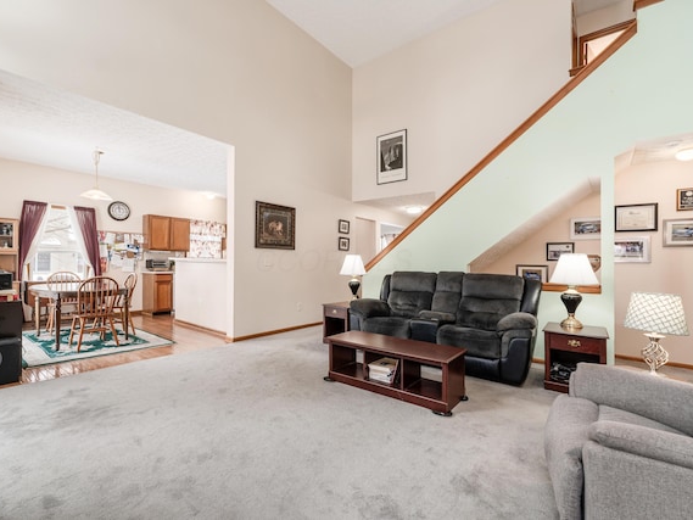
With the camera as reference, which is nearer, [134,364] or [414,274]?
[134,364]

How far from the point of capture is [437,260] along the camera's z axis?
4452mm

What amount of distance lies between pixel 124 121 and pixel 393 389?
397cm

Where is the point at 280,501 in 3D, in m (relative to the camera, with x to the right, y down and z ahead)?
(-0.30, 1.10, 1.52)

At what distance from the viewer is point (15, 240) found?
537 centimetres

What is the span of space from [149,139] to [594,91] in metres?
5.06

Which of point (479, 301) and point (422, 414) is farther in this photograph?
point (479, 301)

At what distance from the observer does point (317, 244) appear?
595cm

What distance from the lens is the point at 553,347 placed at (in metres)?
2.99

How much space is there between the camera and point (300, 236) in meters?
5.59

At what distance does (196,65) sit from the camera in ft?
13.3

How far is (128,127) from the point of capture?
3.84 metres

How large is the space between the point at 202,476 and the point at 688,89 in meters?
4.71

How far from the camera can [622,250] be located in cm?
409

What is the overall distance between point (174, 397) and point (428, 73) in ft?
19.7

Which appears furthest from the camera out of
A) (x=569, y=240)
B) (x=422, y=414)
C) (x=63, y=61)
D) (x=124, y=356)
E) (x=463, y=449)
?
(x=569, y=240)

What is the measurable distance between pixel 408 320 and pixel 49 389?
10.9ft

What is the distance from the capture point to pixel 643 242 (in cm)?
398

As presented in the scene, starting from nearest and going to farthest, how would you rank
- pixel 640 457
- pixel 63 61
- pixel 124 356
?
pixel 640 457 → pixel 63 61 → pixel 124 356

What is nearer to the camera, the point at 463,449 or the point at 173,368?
the point at 463,449

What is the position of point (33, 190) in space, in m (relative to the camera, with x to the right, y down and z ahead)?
(-5.45, -1.21, 5.65)

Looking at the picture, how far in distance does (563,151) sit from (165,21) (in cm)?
457

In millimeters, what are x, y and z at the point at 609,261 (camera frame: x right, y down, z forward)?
(2466, 11, 3270)
